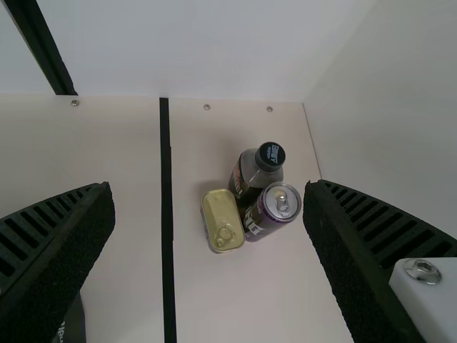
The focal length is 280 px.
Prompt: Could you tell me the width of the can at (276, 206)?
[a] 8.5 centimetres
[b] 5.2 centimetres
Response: [b] 5.2 centimetres

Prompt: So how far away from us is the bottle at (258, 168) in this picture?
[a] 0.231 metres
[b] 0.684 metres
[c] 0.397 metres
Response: [c] 0.397 metres

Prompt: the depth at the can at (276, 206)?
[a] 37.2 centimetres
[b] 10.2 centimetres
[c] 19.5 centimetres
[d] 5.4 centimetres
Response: [a] 37.2 centimetres

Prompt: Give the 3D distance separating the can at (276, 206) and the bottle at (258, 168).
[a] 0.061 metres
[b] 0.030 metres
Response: [a] 0.061 metres

